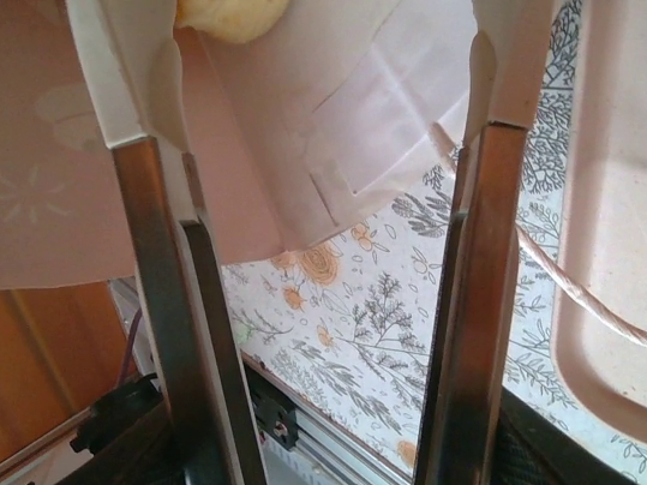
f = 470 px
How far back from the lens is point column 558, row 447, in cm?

Close to 6.3 centimetres.

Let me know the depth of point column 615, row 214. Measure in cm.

Roughly 16.2 centimetres from the viewpoint.

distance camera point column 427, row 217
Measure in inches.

Roughly 8.9 inches.

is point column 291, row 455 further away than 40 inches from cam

No.

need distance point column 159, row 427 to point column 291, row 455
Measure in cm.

My estimate is 44.4 centimetres.

